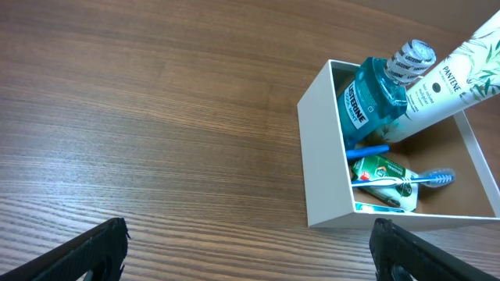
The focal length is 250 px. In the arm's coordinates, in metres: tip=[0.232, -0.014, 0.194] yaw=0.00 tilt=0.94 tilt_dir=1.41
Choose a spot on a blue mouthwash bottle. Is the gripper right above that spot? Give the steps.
Blue mouthwash bottle: pixel (372, 102)
Going straight down, the gripper lands at: (207, 255)
Gap right in the image ~ 0.157 m
Gap up in the image ~ 0.150 m
Image right, in the arm's axes = (cos(yaw), sin(yaw)) = (cos(0.00), sin(0.00)) = (1.000, 0.000)
Image up, in the arm's axes = (-sin(yaw), cos(yaw)) = (0.000, 1.000)
Move = gap right * image right + gap up * image up = 0.157 * (1.000, 0.000) + 0.150 * (0.000, 1.000) = (0.157, 0.150) m
Goal = tip + move = (0.232, -0.014) + (0.157, 0.150) = (0.389, 0.136) m
Length of the move = sqrt(0.157**2 + 0.150**2) = 0.217 m
Lined up (within 0.02 m)? 0.217 >= 0.02, so no
